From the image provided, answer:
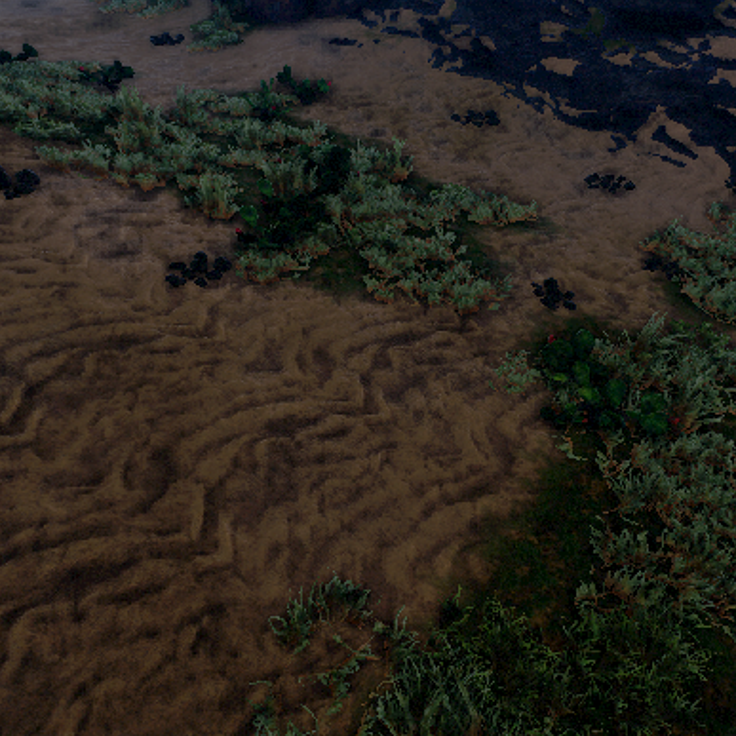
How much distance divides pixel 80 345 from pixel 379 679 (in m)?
3.05

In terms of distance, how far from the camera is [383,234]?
6178 millimetres

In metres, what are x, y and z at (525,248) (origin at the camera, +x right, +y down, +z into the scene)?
(1.75, -1.28, 6.61)

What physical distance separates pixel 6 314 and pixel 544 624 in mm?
3973

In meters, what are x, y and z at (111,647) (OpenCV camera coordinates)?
(-1.02, 1.14, 2.52)

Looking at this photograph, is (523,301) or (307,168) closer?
(523,301)

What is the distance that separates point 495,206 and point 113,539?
229 inches

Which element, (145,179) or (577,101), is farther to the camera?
(577,101)

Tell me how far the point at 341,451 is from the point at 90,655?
160cm

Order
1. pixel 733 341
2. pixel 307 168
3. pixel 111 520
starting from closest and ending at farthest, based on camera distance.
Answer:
1. pixel 111 520
2. pixel 733 341
3. pixel 307 168

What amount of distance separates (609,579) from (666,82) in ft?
31.2

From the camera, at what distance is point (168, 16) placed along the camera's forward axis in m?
14.6

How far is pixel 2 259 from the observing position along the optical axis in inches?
198

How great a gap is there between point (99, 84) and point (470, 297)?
24.8 ft

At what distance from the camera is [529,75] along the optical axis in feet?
35.5

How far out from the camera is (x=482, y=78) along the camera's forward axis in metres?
11.1

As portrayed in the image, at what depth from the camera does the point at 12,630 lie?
101 inches

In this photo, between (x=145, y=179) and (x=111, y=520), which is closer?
(x=111, y=520)

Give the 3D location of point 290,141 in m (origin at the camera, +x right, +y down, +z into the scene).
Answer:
(-0.99, -3.05, 8.91)

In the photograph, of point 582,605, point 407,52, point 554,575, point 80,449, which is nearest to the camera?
point 582,605

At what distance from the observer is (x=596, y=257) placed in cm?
656

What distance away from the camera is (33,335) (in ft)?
14.2

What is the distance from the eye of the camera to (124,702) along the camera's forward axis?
234 centimetres
